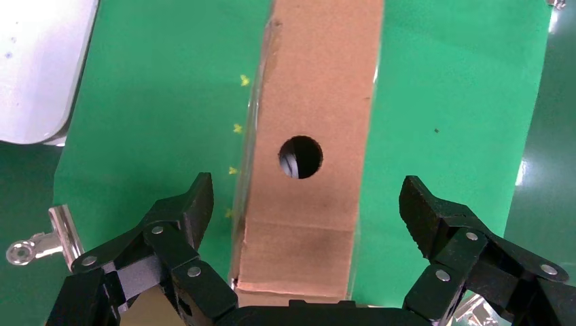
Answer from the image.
<question>What's the range from the camera to the surface at <558, 92>? [inches]</question>
<answer>14.8 inches</answer>
<question>Judging from the image, how far is the surface at <479, 53> from the surface at <62, 189>? [inches]</question>
<answer>20.3 inches</answer>
<question>How far does the surface at <58, 73> lie from the point of view of this shot? [inches]</question>
<answer>12.6 inches</answer>
<question>Which one's further back, the surface at <546, 136> or the surface at <62, 189>?</question>
<answer>The surface at <546, 136></answer>
<question>how far is it the surface at <546, 136> to the surface at <47, 305>
[inches]</question>
<answer>24.8 inches</answer>
